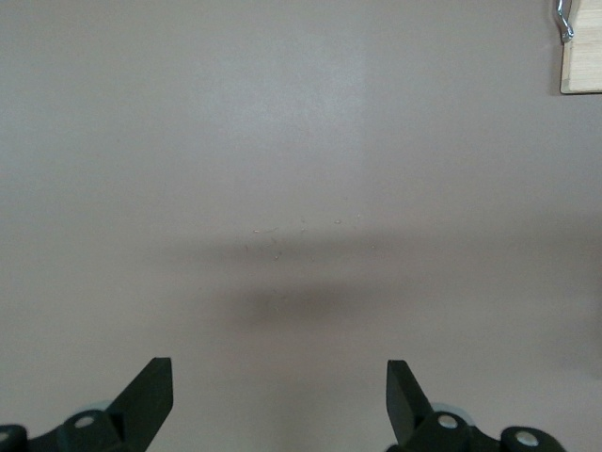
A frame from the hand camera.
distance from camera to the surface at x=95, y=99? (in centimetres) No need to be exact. 45 cm.
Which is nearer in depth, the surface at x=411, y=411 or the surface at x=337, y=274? The surface at x=411, y=411.
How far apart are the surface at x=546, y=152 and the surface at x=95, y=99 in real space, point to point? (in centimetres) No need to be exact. 58 cm.
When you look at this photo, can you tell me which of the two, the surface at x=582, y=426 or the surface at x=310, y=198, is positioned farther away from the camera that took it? The surface at x=582, y=426.
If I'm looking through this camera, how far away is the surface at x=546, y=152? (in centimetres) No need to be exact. 47 cm.
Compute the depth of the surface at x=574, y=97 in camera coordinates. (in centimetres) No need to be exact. 46 cm.
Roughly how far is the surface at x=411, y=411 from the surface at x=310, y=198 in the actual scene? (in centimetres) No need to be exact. 38 cm.
